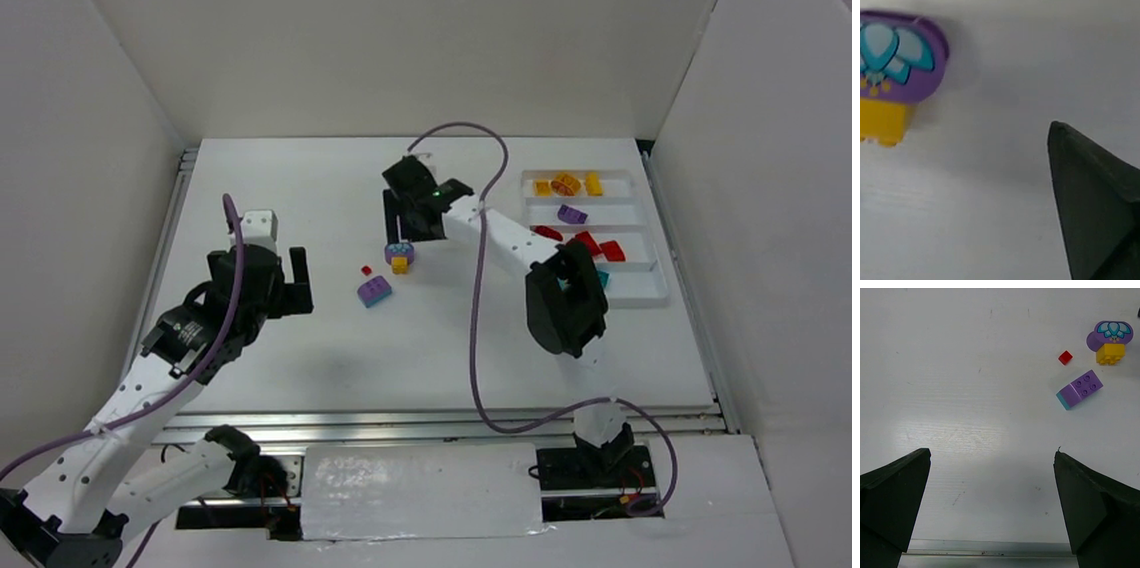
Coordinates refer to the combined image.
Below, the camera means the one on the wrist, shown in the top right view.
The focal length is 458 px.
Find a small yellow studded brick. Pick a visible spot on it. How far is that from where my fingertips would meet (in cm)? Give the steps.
Where the fingertips would meet: at (937, 133), depth ≈ 14.9 cm
Small yellow studded brick: at (873, 118), depth ≈ 21.4 cm
Ahead = object depth − fingertip depth = 21.4 − 14.9 = 6.5 cm
Right of the fingertips ≈ -3.3 cm
Down from the fingertips ≈ 0.2 cm
Distance = √(ahead² + right² + down²) = √(6.5² + (-3.3)² + 0.2²) = 7.3 cm
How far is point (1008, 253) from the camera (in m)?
0.260
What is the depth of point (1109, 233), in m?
0.091
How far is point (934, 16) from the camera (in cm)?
23.3
